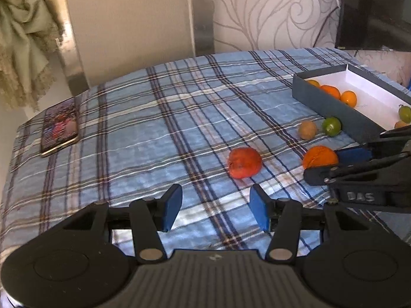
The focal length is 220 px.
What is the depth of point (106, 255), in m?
0.055
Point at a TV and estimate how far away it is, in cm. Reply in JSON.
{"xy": [381, 4], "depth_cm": 57.4}
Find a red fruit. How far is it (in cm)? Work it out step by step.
Position in the image: (244, 163)
Edge pixels: (227, 165), (262, 159)
Apparent size = sqrt((262 - 227)^2 + (165 - 159)^2) = 36 px
True size ≈ 3.7 cm
Depth = focal length * true size / apparent size = 220 * 3.7 / 36 = 22.6 cm
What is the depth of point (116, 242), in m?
0.171
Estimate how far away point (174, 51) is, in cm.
51.5
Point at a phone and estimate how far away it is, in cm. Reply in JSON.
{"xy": [60, 127], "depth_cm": 30.9}
